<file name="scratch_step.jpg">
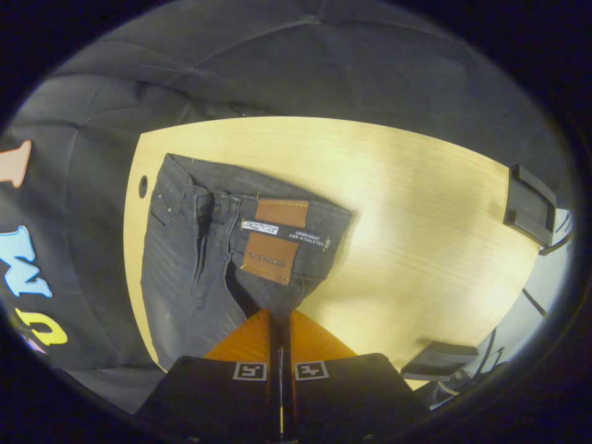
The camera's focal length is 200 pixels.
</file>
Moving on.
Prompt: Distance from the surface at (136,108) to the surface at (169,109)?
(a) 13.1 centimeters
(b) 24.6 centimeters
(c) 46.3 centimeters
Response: (a) 13.1 centimeters

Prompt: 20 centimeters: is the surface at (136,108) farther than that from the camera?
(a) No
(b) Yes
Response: (b) Yes

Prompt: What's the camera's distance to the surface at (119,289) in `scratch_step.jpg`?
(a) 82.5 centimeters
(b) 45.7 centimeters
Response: (b) 45.7 centimeters

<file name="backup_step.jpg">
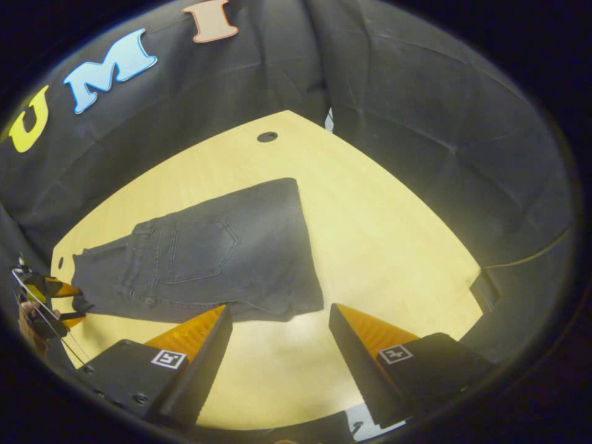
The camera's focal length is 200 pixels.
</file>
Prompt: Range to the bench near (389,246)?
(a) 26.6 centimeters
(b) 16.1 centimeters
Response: (a) 26.6 centimeters

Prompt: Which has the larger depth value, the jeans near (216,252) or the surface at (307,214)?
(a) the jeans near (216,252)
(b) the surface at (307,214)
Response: (b) the surface at (307,214)

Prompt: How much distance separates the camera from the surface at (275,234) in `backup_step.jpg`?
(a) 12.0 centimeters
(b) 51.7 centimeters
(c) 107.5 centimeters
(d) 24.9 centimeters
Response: (d) 24.9 centimeters

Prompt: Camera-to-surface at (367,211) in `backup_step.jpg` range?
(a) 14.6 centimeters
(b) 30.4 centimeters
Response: (b) 30.4 centimeters

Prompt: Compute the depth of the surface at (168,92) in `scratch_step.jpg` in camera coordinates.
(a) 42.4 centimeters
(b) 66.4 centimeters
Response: (a) 42.4 centimeters

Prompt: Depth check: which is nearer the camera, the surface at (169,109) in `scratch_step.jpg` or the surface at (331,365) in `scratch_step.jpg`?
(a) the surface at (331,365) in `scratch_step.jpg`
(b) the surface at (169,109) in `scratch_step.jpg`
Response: (a) the surface at (331,365) in `scratch_step.jpg`

